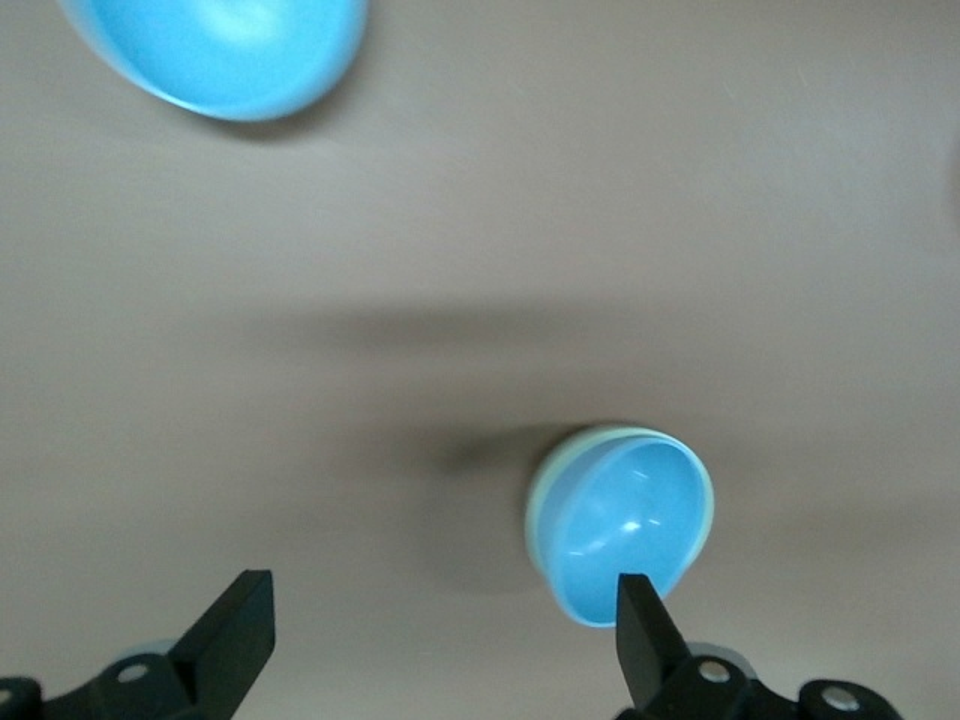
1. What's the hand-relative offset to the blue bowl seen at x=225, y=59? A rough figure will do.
left 14 centimetres, then up 22 centimetres, then forward 19 centimetres
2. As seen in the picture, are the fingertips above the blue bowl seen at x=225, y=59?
no
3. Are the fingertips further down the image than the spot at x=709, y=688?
no
